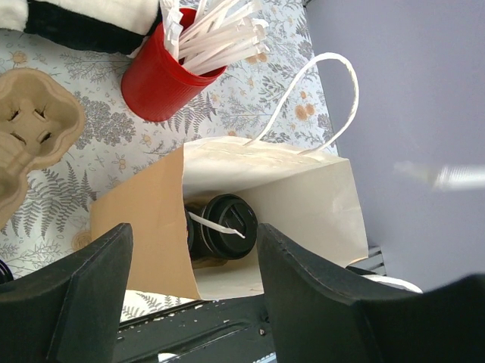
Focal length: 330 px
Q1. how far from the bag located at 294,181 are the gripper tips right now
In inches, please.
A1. 11.5

